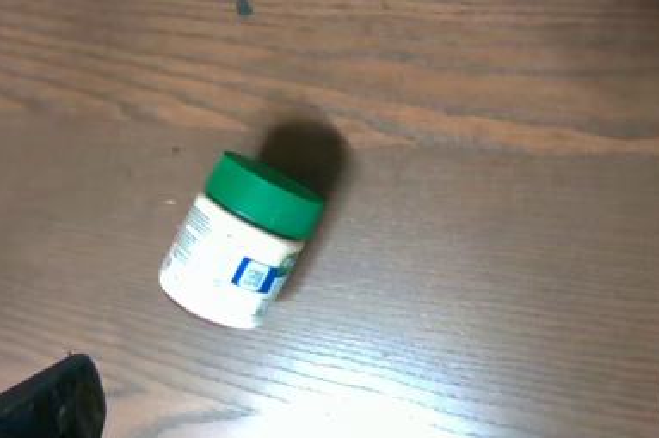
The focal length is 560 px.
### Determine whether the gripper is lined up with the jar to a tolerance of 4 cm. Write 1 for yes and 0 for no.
0

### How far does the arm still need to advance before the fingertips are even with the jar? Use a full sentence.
Measured along the approach axis, the fingertips are short of the jar by 19.1 cm.

